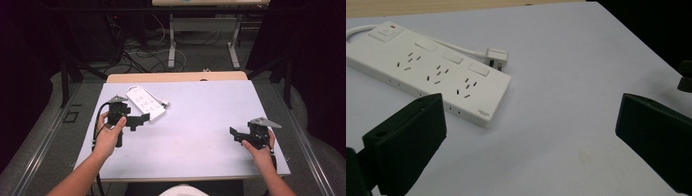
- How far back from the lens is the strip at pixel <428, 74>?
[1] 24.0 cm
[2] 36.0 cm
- 1
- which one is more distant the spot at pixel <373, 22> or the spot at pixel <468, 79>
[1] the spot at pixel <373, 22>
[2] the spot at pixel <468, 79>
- 1
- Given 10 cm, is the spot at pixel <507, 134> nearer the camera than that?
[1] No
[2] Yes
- 1
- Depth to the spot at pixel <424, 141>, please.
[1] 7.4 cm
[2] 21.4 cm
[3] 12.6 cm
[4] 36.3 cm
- 1
